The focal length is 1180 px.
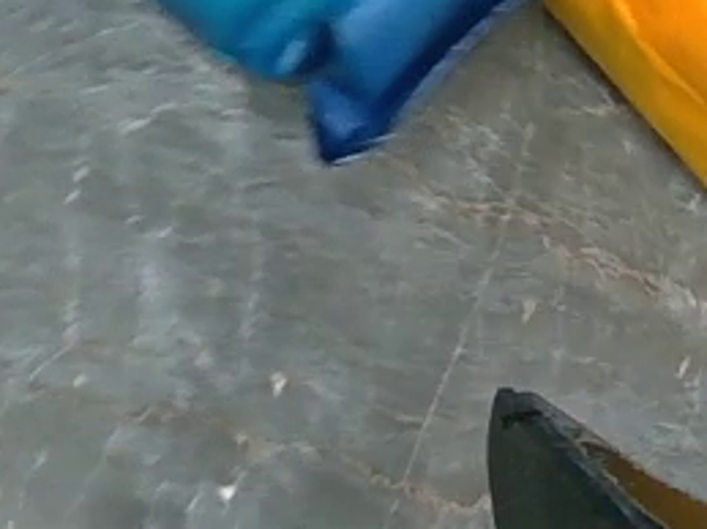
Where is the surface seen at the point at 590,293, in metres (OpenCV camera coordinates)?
(0.051, 0.006, 0.263)

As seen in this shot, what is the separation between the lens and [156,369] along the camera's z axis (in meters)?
0.231

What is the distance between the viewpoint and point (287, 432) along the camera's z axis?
23.8 centimetres

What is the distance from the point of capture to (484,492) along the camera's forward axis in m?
0.250

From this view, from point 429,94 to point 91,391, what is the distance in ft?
0.313

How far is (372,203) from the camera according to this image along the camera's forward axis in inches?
9.80

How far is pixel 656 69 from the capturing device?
9.36 inches

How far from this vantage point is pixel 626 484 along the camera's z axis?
11.1cm

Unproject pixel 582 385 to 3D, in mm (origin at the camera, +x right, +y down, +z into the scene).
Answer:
(49, 26, 260)

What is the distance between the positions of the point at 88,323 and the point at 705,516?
0.148 meters

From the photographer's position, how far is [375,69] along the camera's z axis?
7.71 inches

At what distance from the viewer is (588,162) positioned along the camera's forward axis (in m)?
0.266

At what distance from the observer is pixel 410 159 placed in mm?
253

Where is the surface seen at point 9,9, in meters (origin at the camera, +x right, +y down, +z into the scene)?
(-0.068, -0.050, 0.229)

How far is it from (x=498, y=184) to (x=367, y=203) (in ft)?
0.099
